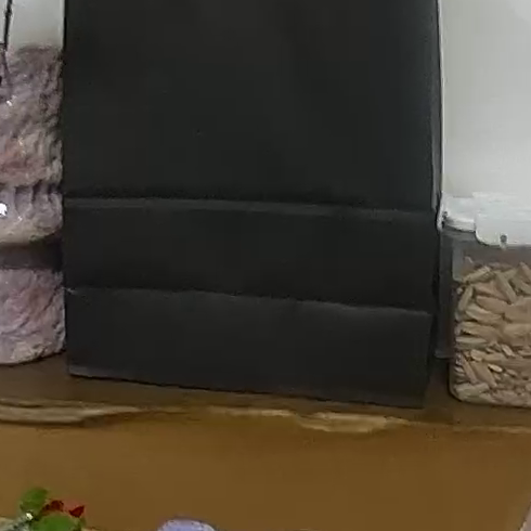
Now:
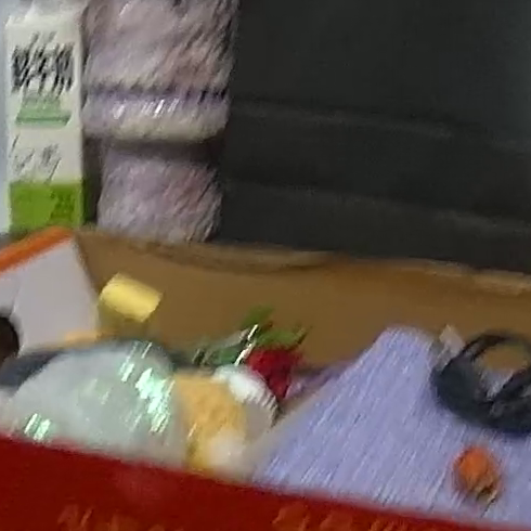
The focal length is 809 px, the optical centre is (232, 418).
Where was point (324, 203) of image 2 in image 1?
[175, 303]
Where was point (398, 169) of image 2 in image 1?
[254, 258]
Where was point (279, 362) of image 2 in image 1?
out of view
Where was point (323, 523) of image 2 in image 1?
out of view
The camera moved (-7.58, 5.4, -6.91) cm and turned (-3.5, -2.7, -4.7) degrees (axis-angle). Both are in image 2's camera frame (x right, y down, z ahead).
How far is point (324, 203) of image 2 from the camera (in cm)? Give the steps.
In image 1: (175, 303)
Lens distortion: too large to triangulate
Depth ≈ 60.0 cm
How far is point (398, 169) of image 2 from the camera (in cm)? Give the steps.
In image 1: (254, 258)
Lens distortion: too large to triangulate
Depth ≈ 57.0 cm
